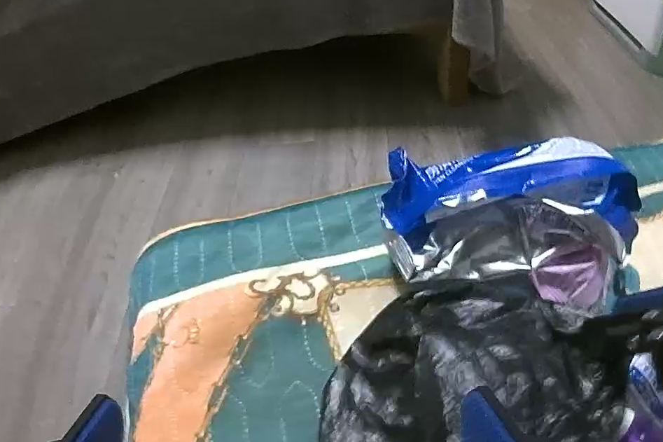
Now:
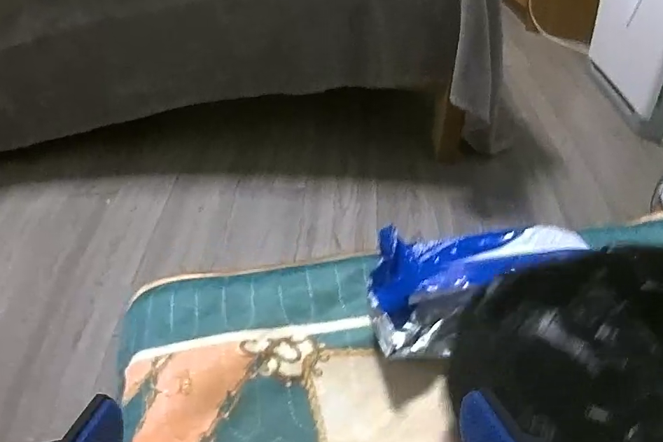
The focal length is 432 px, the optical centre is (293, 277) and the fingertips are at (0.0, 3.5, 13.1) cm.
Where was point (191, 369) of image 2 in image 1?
[198, 317]
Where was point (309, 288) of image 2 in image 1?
[319, 222]
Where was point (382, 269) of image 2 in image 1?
[394, 192]
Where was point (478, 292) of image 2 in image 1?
[498, 209]
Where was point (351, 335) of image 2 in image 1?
[366, 266]
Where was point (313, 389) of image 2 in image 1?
[331, 325]
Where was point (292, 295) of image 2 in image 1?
[301, 231]
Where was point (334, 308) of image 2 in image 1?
[347, 239]
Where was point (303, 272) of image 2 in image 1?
[312, 206]
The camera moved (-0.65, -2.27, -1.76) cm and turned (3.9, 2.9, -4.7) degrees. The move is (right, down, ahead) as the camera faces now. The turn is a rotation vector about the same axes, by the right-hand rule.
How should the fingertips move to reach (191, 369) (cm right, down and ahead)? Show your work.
Same point in image 1: (198, 317)
Lens distortion: too large to triangulate
Depth: about 25.9 cm
Right of the camera: about -6.3 cm
Down from the camera: about 5.7 cm
From the fingertips = (right, down, depth) - fingertips = (-6.3, 5.7, 25.9) - (0.0, 3.5, 13.1) = (-6.3, 2.2, 12.8) cm
Would the fingertips close on that exact spot? no
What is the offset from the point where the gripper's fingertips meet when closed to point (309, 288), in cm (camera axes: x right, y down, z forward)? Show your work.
Same point in image 1: (319, 222)
Lens distortion: small
With the camera's turn undone = (319, 222) rotated by (-3.9, -2.9, 4.7) degrees = (300, 253)
Parallax in y = 253 - 288 = -35 px
Pixels from centre = 253 - 277 = -24 px
Depth = (focal length * move down - pixels from centre * move ahead) / parallax = (432 * (-2.27) - (-24) * (-1.76)) / (-35) = (-980.64 - 42.24) / (-35) = -1022.88 / (-35) = 29.2 cm
Right of the camera = (x - centre x) * depth / focal length = (309 - 293) * 29.2 / 432 = 1.1 cm
Down from the camera = (y - centre y) * depth / focal length = (288 - 277) * 29.2 / 432 = 0.7 cm
From the fingertips = (right, down, depth) - fingertips = (1.1, 0.7, 29.2) - (0.0, 3.5, 13.1) = (1.1, -2.8, 16.1) cm
Would the fingertips close on that exact spot? no
